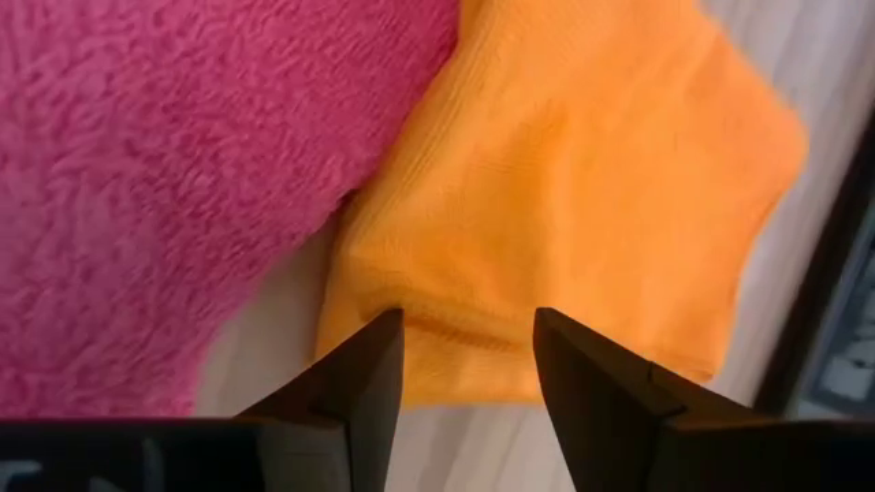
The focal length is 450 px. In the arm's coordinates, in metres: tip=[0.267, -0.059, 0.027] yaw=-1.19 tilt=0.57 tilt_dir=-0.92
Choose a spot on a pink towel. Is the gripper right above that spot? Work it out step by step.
Pink towel: at (163, 178)
Where the gripper would land: (431, 300)
Gap right in the image ≈ -0.062 m
Gap up in the image ≈ 0.037 m
Image right, in the arm's axes = (cos(yaw), sin(yaw)) = (cos(-1.19), sin(-1.19)) = (0.372, -0.928)
Image up, in the arm's axes = (-sin(yaw), cos(yaw)) = (0.928, 0.372)
Move = gap right × image right + gap up × image up = -0.062 × (0.372, -0.928) + 0.037 × (0.928, 0.372) = (0.011, 0.071) m
Goal = tip + move = (0.267, -0.059) + (0.011, 0.071) = (0.278, 0.012) m
Length of the move = √(0.011² + 0.071²) = 0.072 m
Lined up (within 0.02 m)? 0.072 ≥ 0.02, so no
